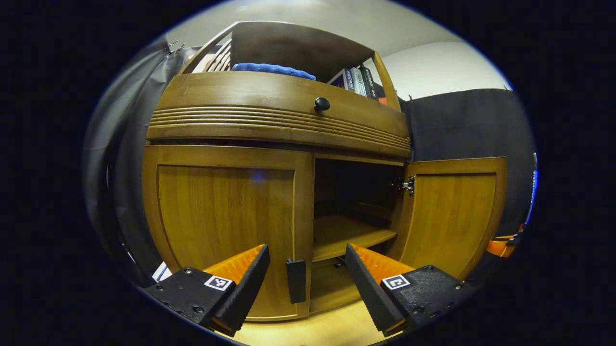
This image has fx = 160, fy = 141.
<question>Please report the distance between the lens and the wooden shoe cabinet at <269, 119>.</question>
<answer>19.3 cm</answer>
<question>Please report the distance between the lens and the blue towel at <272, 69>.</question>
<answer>21.9 cm</answer>
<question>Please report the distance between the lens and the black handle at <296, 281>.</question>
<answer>21.4 cm</answer>
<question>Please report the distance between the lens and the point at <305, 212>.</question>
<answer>22.6 cm</answer>
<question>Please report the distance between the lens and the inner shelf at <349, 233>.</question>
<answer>36.8 cm</answer>
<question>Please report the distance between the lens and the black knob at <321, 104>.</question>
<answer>21.0 cm</answer>
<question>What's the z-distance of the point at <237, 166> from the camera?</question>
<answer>18.3 cm</answer>
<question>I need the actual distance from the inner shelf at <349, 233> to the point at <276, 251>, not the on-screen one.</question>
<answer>22.5 cm</answer>
